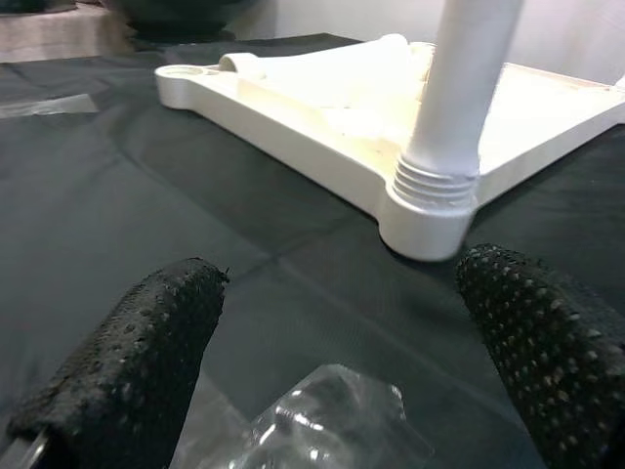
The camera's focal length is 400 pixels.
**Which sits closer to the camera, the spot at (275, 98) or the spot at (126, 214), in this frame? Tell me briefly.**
The spot at (126, 214) is closer.

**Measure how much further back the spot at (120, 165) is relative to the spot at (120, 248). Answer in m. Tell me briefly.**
0.079 m farther.

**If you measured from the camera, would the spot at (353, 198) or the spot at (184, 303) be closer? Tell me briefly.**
It's the spot at (184, 303).

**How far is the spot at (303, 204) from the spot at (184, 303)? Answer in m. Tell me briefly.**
Looks like 0.198 m.

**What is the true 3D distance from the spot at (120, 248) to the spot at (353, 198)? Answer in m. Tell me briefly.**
The distance is about 0.152 m.

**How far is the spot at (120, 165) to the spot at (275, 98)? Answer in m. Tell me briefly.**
About 0.142 m, straight-line.

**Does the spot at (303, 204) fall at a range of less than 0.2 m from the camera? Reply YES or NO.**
NO

